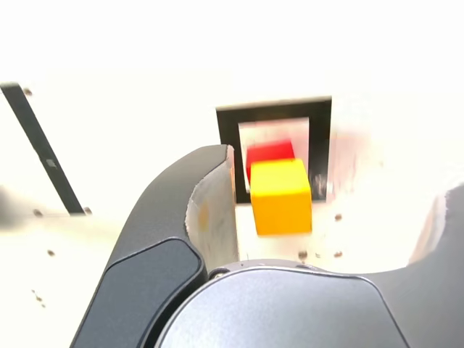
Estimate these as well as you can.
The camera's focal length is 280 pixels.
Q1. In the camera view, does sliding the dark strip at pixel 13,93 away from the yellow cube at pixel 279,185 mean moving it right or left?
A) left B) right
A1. A

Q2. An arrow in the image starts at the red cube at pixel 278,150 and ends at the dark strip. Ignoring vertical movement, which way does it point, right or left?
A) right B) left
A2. B

